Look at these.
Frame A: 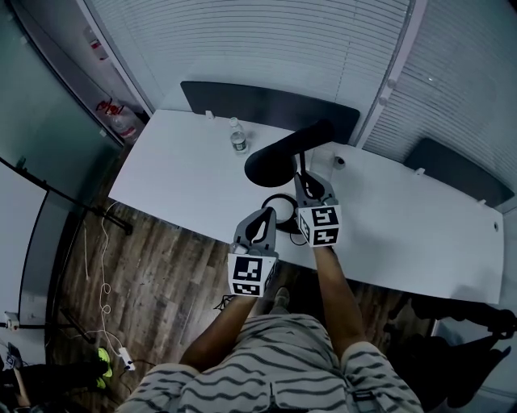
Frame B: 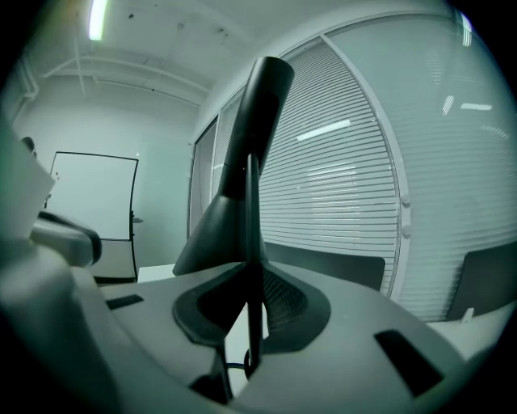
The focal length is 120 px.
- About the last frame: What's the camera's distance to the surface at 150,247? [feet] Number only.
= 4.4
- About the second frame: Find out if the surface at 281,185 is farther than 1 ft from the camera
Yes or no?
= yes
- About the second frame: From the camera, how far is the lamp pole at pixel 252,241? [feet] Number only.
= 0.3
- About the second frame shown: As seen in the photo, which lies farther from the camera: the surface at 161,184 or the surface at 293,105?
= surface at 161,184
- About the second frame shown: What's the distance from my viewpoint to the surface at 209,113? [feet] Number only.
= 4.6
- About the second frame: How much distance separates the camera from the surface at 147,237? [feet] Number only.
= 4.4
